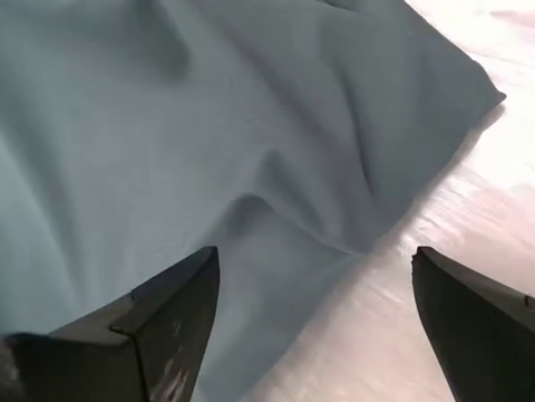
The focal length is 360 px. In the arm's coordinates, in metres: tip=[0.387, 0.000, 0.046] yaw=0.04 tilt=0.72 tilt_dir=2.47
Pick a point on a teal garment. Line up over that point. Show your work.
Teal garment: pixel (151, 128)
Where the gripper would land: (363, 256)
Offset right in the picture ≈ -0.097 m
Offset up in the picture ≈ 0.059 m
Picture right, in the arm's axes = (cos(yaw), sin(yaw)) = (cos(0.04), sin(0.04)) = (0.999, 0.040)
Picture up, in the arm's axes = (-sin(yaw), cos(yaw)) = (-0.040, 0.999)
Move = offset right · picture right + offset up · picture up = -0.097 · (0.999, 0.040) + 0.059 · (-0.040, 0.999) = (-0.099, 0.055) m
Goal = tip + move = (0.387, 0.000) + (-0.099, 0.055) = (0.288, 0.055) m
Distance to move = √((-0.099)² + 0.055²) = 0.113 m
Lined up before the move (within 0.02 m)? 0.113 ≥ 0.02, so no
